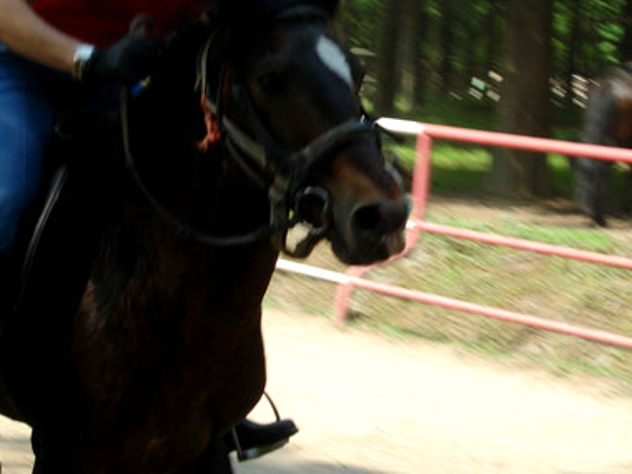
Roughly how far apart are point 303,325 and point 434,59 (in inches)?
1372

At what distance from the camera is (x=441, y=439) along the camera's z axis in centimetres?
761

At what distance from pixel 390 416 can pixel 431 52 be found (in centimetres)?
3751

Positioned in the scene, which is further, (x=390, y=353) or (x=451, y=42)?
(x=451, y=42)

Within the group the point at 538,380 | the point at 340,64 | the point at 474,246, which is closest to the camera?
the point at 340,64

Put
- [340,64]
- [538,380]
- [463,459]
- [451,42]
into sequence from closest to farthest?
[340,64]
[463,459]
[538,380]
[451,42]

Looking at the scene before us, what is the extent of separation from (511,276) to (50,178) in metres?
6.87

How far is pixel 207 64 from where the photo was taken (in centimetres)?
356

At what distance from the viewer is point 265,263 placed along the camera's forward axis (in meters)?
3.68

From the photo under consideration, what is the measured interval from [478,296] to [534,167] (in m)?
8.04

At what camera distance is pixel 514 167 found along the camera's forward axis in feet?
59.1

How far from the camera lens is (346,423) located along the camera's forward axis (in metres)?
7.80

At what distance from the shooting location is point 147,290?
12.3ft

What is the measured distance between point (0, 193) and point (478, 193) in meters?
14.6

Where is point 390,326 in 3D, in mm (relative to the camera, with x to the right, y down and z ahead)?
(527, 638, 10214)

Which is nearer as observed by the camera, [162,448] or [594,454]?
[162,448]

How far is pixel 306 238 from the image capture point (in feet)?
10.8

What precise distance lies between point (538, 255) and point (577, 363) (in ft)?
5.14

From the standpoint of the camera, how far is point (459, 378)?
29.4ft

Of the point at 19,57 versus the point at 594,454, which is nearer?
the point at 19,57

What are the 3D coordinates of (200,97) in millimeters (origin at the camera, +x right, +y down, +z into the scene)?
(-295, -357, 3660)

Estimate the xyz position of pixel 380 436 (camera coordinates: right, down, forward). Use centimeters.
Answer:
(34, 105, 760)

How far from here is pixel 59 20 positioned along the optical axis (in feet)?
13.2
